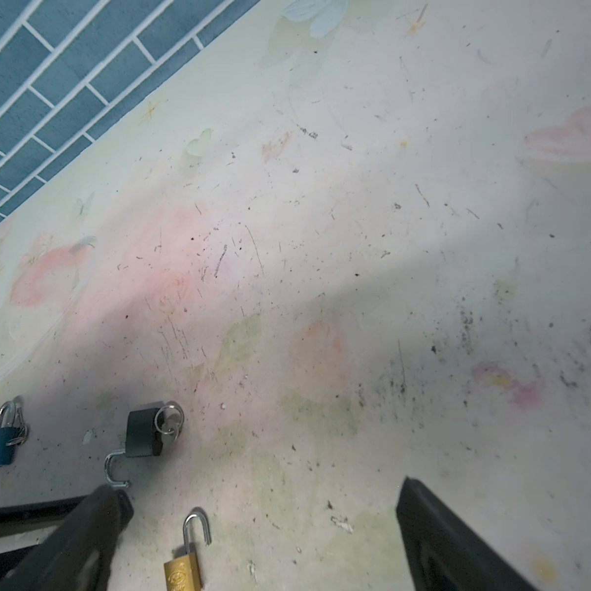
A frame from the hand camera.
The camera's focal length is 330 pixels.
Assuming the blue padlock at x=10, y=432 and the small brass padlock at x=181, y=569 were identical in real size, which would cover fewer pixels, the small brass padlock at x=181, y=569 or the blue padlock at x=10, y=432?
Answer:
The blue padlock
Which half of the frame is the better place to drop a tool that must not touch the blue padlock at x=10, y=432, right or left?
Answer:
Right
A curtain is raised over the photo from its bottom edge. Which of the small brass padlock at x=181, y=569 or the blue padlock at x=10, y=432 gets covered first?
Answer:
The small brass padlock
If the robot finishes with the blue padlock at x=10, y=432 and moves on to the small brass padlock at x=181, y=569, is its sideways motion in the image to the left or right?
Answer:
Right
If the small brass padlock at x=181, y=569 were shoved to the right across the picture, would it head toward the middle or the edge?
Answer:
The middle
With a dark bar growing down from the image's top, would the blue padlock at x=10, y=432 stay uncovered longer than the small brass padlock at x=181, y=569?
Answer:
No
